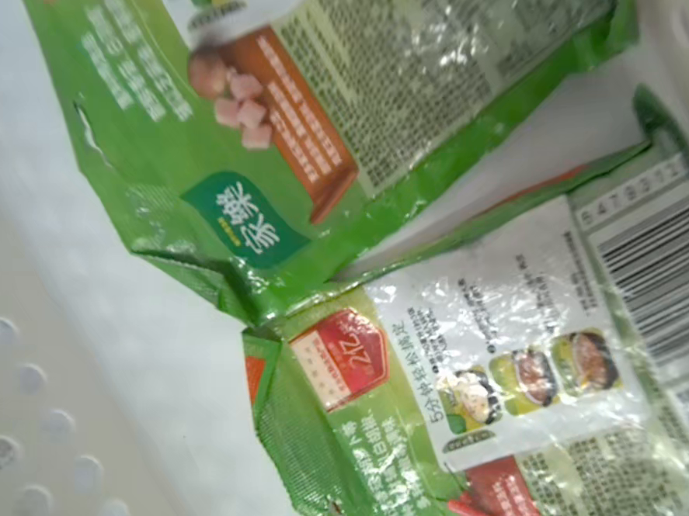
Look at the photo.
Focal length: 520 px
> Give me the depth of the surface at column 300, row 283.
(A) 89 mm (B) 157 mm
B
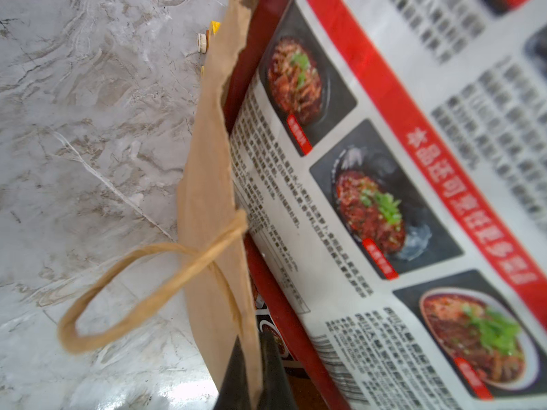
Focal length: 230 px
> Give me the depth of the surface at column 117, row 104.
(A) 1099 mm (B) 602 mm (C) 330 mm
C
